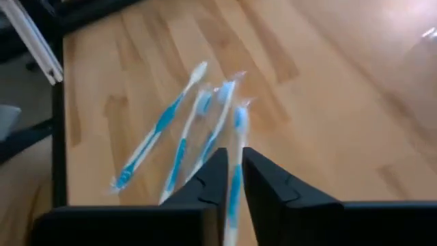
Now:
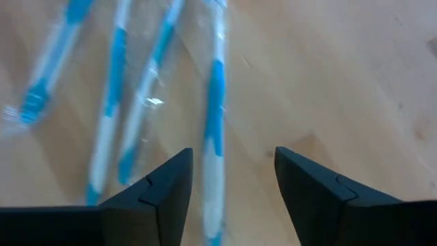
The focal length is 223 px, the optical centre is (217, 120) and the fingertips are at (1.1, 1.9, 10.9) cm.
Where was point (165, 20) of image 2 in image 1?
[210, 137]
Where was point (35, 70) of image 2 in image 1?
[130, 158]
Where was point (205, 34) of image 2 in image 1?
[232, 149]
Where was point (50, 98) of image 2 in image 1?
[134, 174]
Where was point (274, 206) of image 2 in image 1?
out of view
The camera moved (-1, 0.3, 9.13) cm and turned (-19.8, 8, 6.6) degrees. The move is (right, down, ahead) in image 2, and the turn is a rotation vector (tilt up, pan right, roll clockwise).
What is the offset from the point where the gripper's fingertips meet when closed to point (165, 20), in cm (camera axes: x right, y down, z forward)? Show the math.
Match in image 1: (210, 137)
Lens distortion: small
Corrected for the turn = (210, 137) rotated by (19.8, -8, -6.6) degrees = (175, 61)
Disparity in y = 61 - 20 = 41 px
Pixels from centre = 61 - 120 = -59 px
Depth = (focal length * move down - pixels from centre * move ahead) / disparity = (223 * 0.3 - (-59) * 9.13) / 41 = (66.9 - (-538.67)) / 41 = 605.57 / 41 = 14.8 cm
Right of the camera = (x - centre x) * depth / focal length = (165 - 217) * 14.8 / 223 = -3.5 cm
Down from the camera = (y - centre y) * depth / focal length = (20 - 120) * 14.8 / 223 = -6.6 cm
Offset = (right, down, depth) - fingertips = (-3.5, -6.6, 14.8) - (1.1, 1.9, 10.9) = (-4.6, -8.5, 3.9) cm
Between the fingers? no
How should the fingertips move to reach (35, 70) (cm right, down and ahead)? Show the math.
Match in image 1: (130, 158)
Lens distortion: small
Corrected for the turn = (130, 158) rotated by (19.8, -8, -6.6) degrees = (93, 92)
Disparity in x = 93 - 35 = 58 px
Pixels from centre = 93 - 217 = -124 px
Depth = (focal length * move right - pixels from centre * move ahead) / disparity = (223 * (-1) - (-124) * 9.13) / 58 = (-223 - (-1132.12)) / 58 = 909.12 / 58 = 15.7 cm
Right of the camera: about -13.0 cm
Down from the camera: about -3.6 cm
Offset = (right, down, depth) - fingertips = (-13.0, -3.6, 15.7) - (1.1, 1.9, 10.9) = (-14.1, -5.5, 4.8) cm
Between the fingers? no
